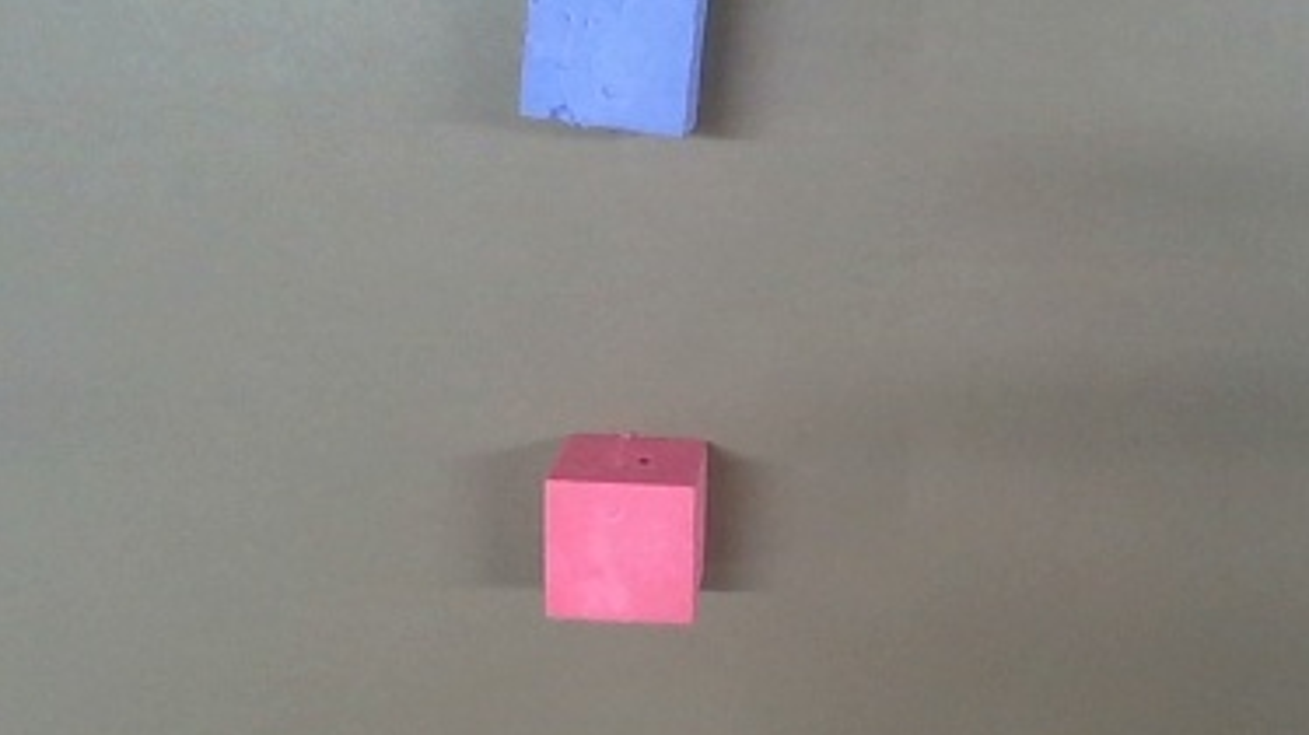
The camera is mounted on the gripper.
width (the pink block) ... 6 cm
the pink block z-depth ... 54 cm
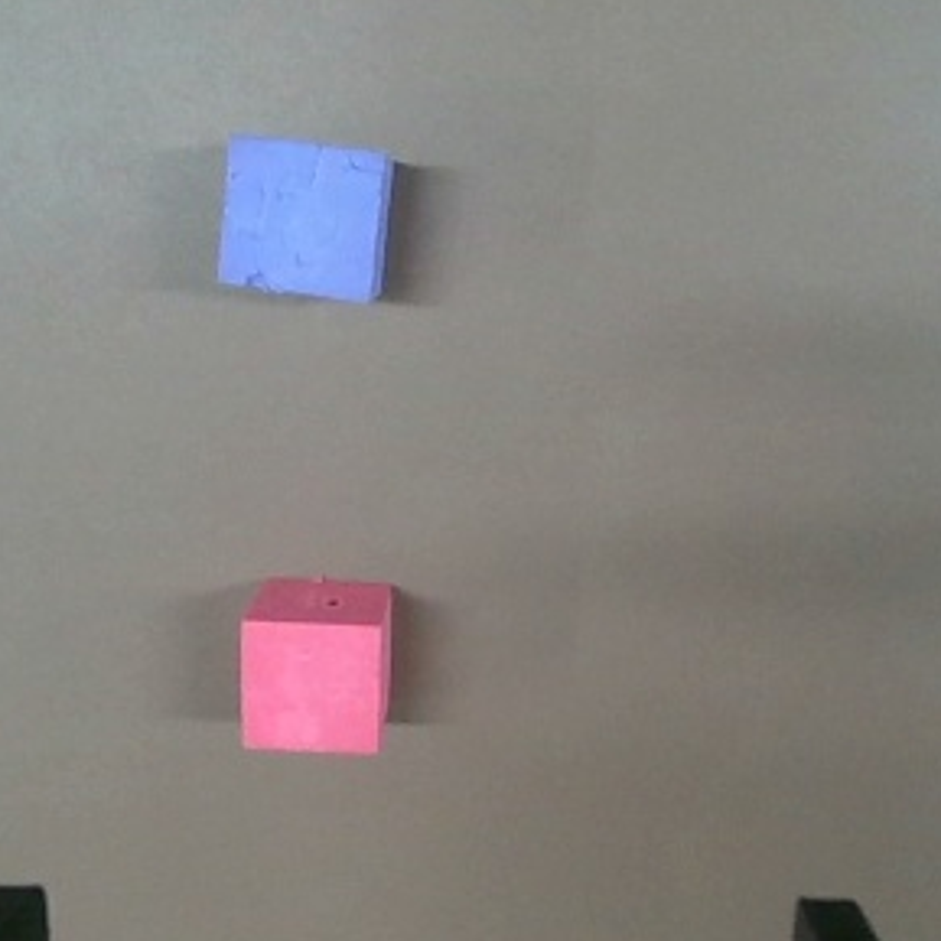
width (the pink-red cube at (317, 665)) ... 7 cm
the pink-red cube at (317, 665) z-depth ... 54 cm
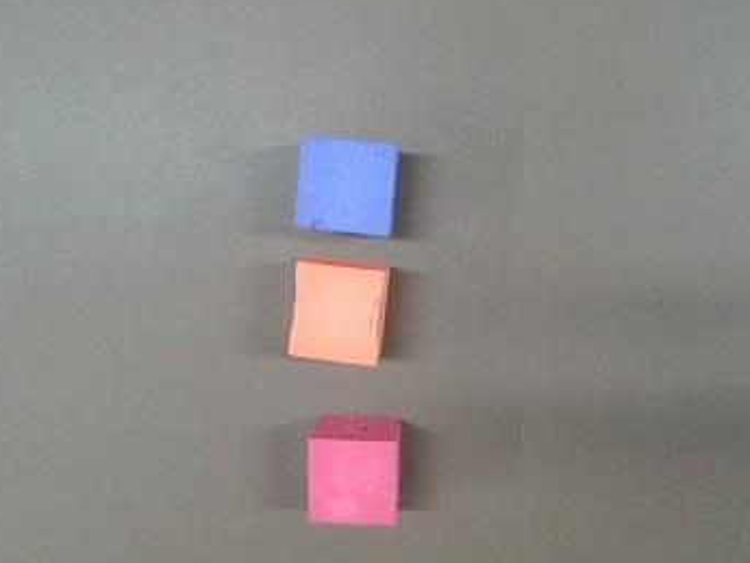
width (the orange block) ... 6 cm
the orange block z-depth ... 55 cm
